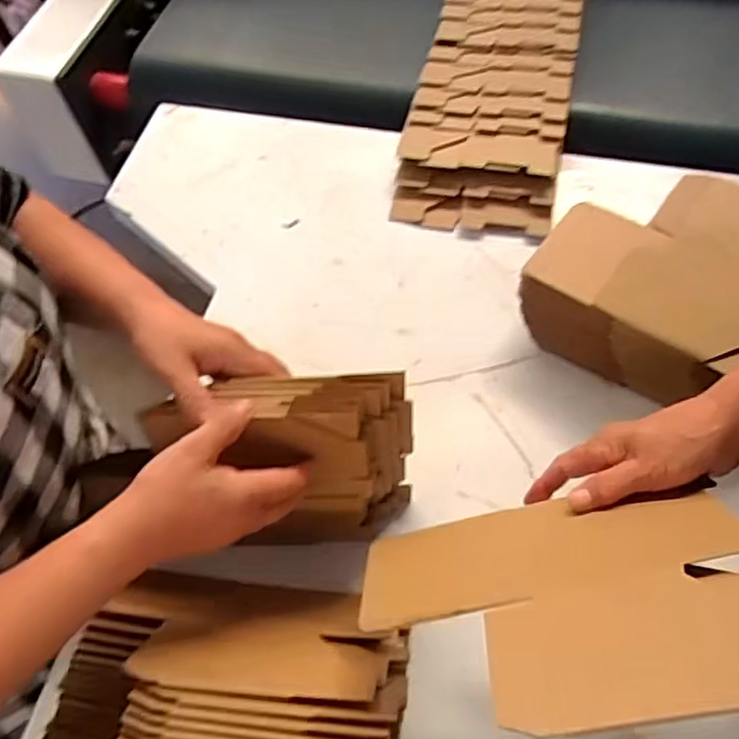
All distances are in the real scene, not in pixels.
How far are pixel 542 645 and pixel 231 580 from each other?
13.79 inches

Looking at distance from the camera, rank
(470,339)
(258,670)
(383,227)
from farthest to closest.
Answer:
(383,227) > (470,339) > (258,670)

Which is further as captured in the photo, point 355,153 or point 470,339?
point 355,153

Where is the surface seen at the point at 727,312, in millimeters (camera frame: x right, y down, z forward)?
(336, -54, 599)

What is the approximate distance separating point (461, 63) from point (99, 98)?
23.84 inches

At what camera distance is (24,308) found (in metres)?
0.470

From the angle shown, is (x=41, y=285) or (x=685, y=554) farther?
(x=41, y=285)

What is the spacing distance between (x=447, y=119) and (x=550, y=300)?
1.145 feet

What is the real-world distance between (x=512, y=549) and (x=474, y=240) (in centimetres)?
47.3

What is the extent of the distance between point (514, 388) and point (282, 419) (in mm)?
316

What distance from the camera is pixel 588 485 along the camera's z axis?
0.460 m

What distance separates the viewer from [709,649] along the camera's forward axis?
318mm

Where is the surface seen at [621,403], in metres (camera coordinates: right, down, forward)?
(0.267, 0.035, 0.686)

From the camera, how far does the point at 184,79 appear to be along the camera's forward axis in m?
0.980

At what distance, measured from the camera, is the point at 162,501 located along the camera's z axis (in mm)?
424

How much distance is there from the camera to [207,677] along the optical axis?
0.429 metres

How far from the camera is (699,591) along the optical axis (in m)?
0.353

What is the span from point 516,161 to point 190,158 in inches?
17.54

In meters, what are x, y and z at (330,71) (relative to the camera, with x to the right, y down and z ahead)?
(-0.073, -0.558, 1.212)

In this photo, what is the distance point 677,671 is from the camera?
311 millimetres

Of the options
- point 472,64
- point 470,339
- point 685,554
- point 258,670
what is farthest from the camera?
point 472,64

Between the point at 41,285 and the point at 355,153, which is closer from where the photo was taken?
the point at 41,285

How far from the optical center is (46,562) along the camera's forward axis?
40.9 centimetres
